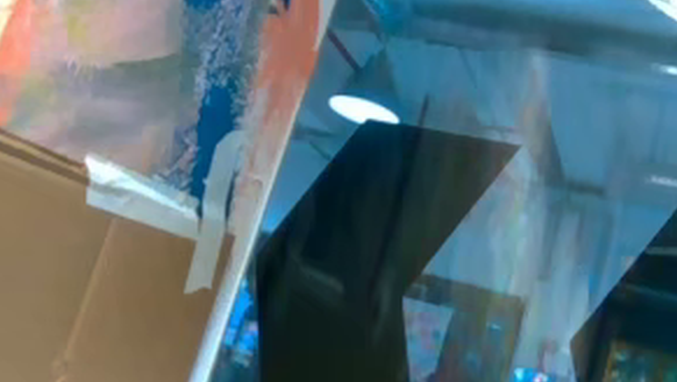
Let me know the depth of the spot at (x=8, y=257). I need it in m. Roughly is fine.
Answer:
0.64 metres
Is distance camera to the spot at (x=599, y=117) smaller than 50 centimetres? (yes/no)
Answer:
no
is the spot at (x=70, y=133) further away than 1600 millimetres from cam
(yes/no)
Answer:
no
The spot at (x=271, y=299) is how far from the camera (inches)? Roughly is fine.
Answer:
37 inches
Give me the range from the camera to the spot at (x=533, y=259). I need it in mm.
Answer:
838 millimetres
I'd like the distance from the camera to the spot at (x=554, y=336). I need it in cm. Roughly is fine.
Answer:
81 centimetres
